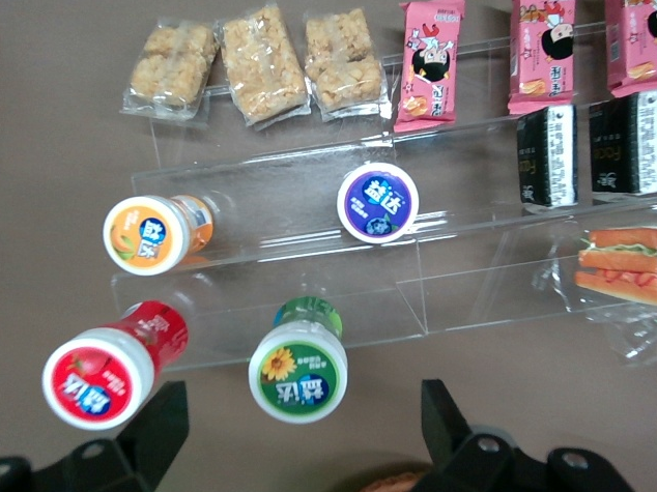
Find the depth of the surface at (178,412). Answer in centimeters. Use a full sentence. The distance between the lens and the surface at (178,412) is 13.3 cm.
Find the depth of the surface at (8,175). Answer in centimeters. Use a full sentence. The distance between the lens and the surface at (8,175) is 43.9 cm.
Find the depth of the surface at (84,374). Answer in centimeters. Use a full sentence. The distance between the lens and the surface at (84,374) is 22.1 cm.
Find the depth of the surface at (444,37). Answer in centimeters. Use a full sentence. The distance between the lens and the surface at (444,37) is 35.1 cm.
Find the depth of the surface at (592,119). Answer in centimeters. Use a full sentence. The distance between the lens and the surface at (592,119) is 32.5 cm.
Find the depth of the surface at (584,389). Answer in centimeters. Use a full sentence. The distance between the lens and the surface at (584,389) is 46.4 cm.
